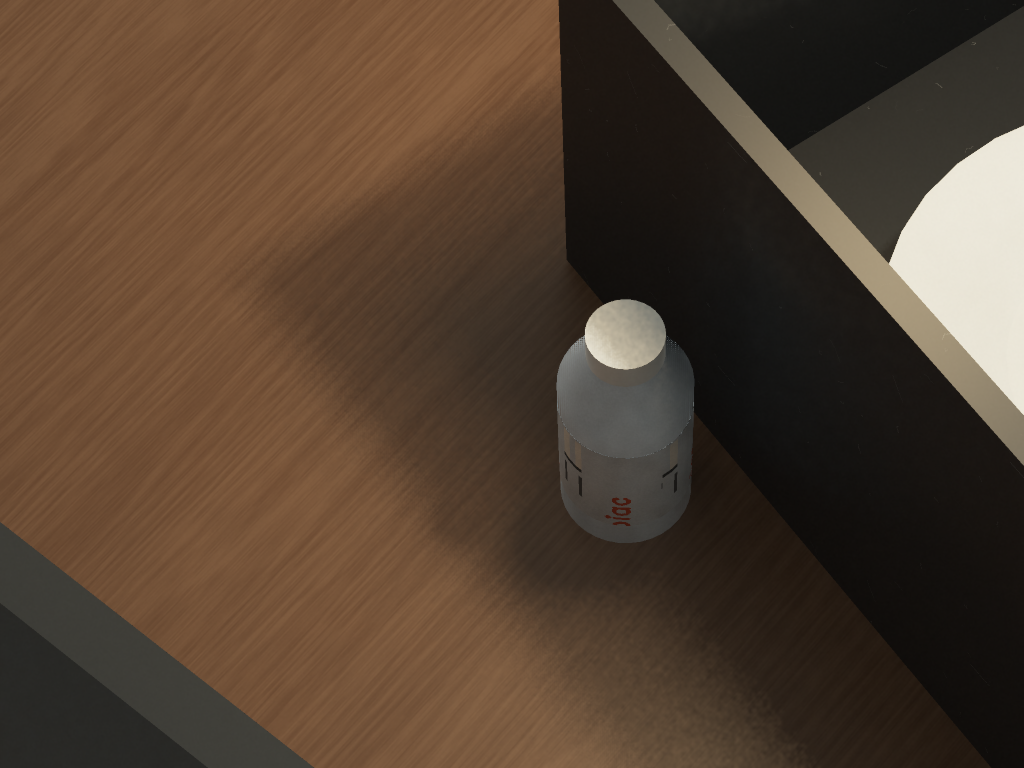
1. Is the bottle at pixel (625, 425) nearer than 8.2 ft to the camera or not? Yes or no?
Yes.
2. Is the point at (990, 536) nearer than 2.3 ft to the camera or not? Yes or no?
No.
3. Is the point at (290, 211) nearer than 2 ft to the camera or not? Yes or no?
No.
